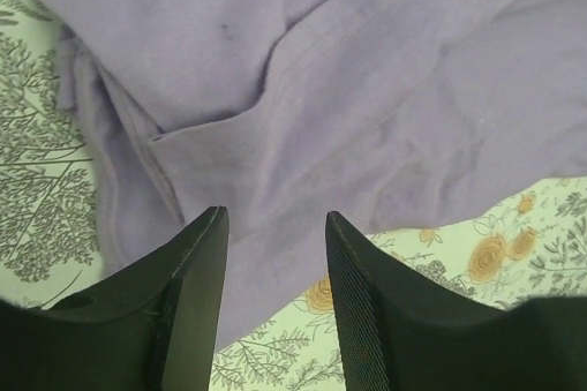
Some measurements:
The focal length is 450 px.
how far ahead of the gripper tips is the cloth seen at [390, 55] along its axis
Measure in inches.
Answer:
3.8
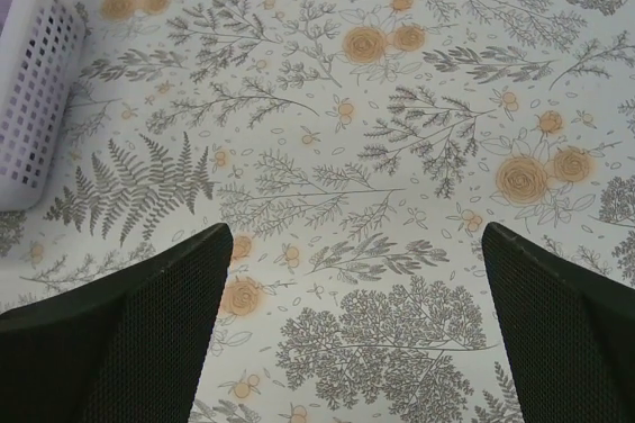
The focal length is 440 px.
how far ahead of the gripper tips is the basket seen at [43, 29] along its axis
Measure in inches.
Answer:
9.6
